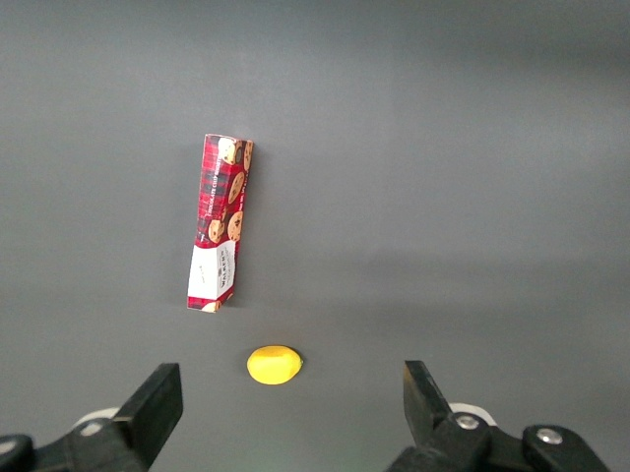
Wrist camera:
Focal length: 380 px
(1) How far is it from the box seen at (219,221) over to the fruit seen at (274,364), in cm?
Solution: Roughly 23.2 cm.
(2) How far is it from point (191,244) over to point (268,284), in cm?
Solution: Roughly 12.9 cm.
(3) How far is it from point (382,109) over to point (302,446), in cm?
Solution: Roughly 55.9 cm.
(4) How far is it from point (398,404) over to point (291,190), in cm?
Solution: Roughly 40.2 cm.
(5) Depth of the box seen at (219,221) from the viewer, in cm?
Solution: It's about 49.2 cm away.
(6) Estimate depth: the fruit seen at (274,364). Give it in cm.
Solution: I'd estimate 57.0 cm.
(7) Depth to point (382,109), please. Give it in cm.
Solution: That's 53.5 cm.
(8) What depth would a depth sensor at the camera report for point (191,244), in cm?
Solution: The camera is 56.5 cm from point (191,244).
